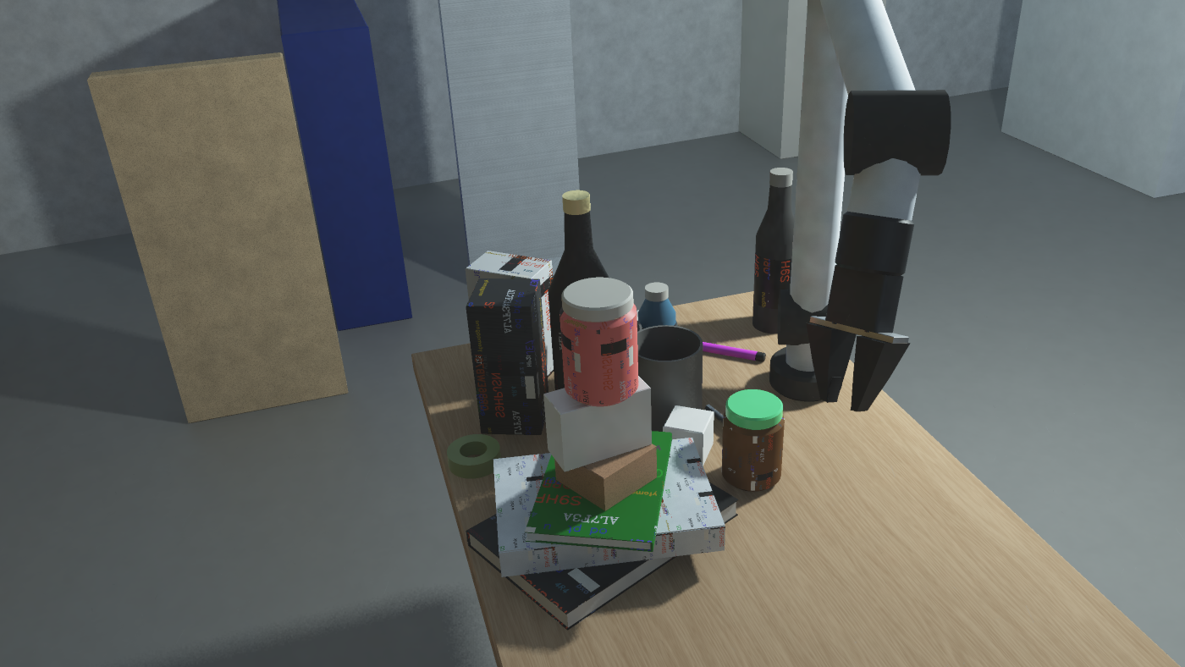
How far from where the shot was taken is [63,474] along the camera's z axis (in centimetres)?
219.6

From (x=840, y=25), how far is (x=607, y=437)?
447 millimetres

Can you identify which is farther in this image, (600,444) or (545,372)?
(545,372)

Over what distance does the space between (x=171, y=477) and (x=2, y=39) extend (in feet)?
5.82

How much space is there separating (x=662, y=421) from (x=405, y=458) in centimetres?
116.0

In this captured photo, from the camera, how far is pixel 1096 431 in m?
2.17

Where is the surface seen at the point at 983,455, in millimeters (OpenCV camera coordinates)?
(844, 264, 2109)

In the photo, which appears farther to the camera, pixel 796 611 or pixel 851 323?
pixel 796 611

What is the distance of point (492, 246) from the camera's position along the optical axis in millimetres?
2902

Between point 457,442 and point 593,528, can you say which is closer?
point 593,528

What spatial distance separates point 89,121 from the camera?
3.24 meters

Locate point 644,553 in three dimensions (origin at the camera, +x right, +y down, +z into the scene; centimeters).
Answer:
(5.1, 21.5, 95.5)

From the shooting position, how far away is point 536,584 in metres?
0.94

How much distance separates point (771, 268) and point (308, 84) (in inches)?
59.96

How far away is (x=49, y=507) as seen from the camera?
2093mm

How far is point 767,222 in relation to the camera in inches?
51.99

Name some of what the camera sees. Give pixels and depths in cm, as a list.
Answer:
- box (596,427): 94.3 cm

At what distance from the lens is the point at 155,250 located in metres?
2.14
